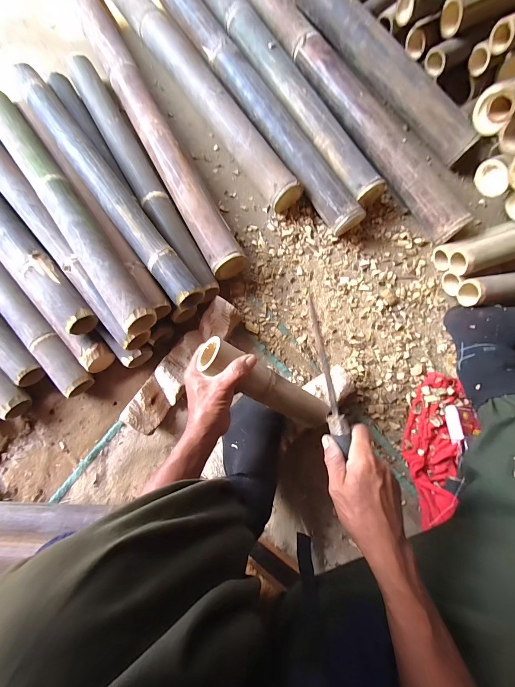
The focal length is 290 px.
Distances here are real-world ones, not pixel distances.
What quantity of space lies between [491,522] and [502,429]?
5.23 inches

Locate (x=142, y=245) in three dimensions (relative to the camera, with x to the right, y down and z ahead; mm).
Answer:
(-213, -180, 527)

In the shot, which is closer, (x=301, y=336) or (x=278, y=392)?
(x=278, y=392)

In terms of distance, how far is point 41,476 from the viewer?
577 mm

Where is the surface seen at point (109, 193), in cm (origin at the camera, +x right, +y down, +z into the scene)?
(-28.4, -28.7, 54.6)

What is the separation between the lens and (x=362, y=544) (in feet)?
1.04

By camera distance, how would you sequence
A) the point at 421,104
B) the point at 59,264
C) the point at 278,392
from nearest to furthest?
the point at 278,392
the point at 59,264
the point at 421,104

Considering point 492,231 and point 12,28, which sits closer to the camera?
point 492,231

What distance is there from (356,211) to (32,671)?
2.228 ft

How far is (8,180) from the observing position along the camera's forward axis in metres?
0.56

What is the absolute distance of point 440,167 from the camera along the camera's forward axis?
0.68 meters

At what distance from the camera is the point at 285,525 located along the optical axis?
546 millimetres

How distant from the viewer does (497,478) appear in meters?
0.41

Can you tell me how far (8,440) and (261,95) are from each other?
912mm

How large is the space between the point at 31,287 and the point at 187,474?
0.48 metres

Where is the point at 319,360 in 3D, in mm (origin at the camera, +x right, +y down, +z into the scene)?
(131, 36, 608)

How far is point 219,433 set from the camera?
41.2 centimetres

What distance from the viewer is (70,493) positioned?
1.852ft

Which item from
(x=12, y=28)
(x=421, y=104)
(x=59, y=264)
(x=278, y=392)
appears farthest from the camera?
(x=12, y=28)

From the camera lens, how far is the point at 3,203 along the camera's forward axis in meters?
0.57

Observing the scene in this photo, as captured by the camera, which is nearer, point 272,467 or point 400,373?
point 272,467

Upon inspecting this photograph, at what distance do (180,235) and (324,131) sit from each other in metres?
0.39

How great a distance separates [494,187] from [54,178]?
0.86 meters
